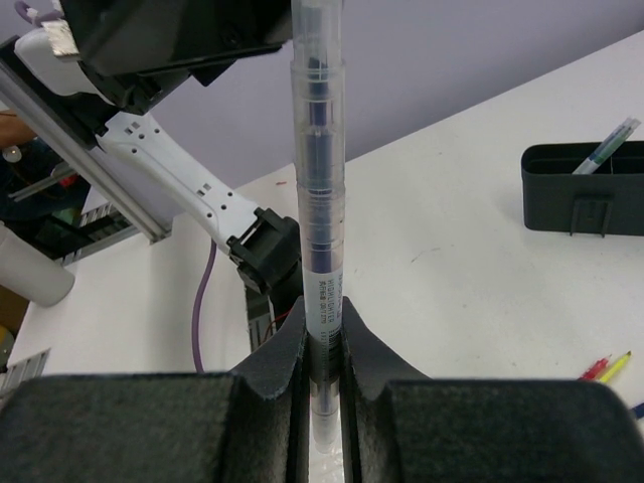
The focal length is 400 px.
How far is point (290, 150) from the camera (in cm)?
73.6
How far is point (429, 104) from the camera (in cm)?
72.5
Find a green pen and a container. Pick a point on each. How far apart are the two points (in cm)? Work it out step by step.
Green pen: pixel (604, 146), depth: about 41.4 cm
Container: pixel (584, 191), depth: about 42.4 cm
Gap across the image: about 4.9 cm
Depth gap = 42.4 - 41.4 = 1.0 cm
Total distance = sqrt(gap across the image^2 + depth gap^2) = sqrt(4.9^2 + 1.0^2) = 5.0 cm
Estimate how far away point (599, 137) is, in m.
0.555
